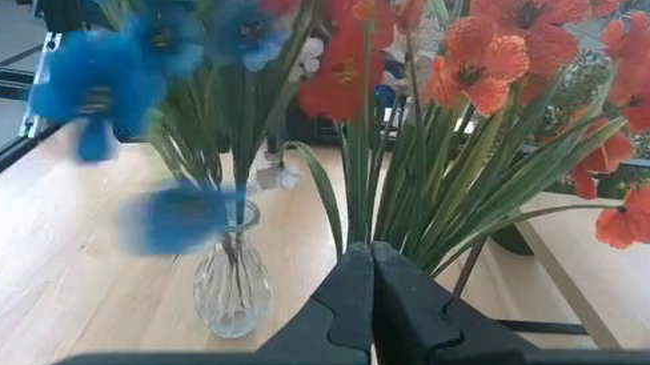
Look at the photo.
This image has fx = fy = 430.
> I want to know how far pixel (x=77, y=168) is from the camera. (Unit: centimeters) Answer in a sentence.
I'd say 51.3 centimeters.
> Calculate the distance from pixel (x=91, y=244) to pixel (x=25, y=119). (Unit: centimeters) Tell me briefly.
Roughly 27.3 centimeters in a straight line.
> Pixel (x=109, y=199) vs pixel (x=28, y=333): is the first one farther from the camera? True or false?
true
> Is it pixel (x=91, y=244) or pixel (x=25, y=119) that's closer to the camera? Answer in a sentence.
Pixel (x=91, y=244) is in front.
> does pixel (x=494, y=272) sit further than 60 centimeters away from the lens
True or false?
false
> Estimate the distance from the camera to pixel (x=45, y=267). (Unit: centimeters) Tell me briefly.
37.9 centimeters or so.
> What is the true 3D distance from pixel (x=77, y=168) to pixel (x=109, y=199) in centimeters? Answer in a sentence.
I get 7.8 centimeters.
